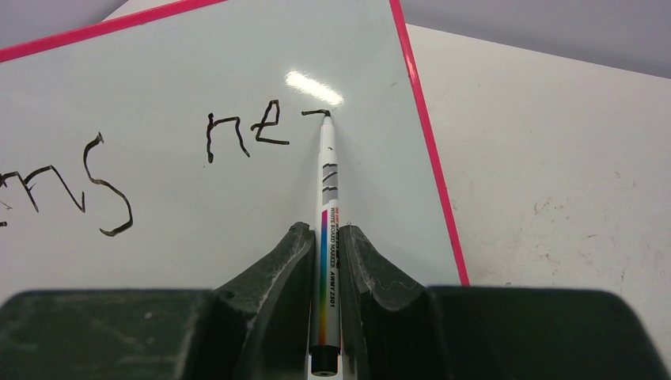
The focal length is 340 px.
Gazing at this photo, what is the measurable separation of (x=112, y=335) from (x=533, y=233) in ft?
1.207

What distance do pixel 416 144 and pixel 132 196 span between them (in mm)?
165

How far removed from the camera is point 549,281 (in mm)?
303

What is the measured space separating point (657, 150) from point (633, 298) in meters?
0.178

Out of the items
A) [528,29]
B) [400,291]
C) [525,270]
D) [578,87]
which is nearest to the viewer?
[400,291]

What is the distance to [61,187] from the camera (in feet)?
0.610

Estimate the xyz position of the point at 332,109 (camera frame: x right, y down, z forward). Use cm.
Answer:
(0.0, -4.6, 20.0)

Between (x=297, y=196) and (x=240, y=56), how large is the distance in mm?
86

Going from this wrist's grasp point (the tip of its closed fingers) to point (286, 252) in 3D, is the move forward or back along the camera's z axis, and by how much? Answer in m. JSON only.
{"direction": "back", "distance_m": 0.044}

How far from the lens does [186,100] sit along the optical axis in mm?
188

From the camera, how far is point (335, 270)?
12.3 centimetres

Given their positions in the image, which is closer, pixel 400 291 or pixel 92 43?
pixel 400 291

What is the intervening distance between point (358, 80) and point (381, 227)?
87mm

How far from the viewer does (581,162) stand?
364mm

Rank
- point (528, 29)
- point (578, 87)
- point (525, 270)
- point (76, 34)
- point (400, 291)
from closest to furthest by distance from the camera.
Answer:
point (400, 291) → point (76, 34) → point (525, 270) → point (578, 87) → point (528, 29)

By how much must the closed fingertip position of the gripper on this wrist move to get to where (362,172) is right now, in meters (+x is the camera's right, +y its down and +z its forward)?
(0.020, -0.028, 0.050)

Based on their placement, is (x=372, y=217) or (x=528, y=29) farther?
(x=528, y=29)

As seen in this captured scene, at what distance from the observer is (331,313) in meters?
0.112

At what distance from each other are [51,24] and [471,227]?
0.724 meters

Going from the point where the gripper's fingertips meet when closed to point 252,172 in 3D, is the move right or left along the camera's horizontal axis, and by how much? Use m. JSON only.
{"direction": "left", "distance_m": 0.044}

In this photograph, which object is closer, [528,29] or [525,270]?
[525,270]

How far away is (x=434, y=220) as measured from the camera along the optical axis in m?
0.204

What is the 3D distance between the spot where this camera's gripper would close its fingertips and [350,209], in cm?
4.8

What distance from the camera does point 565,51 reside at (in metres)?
0.459

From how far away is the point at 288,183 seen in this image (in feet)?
0.682

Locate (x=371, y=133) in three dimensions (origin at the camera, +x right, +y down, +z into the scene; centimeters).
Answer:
(2.3, -3.3, 20.2)

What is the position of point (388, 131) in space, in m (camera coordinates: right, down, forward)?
(0.033, -0.034, 0.203)
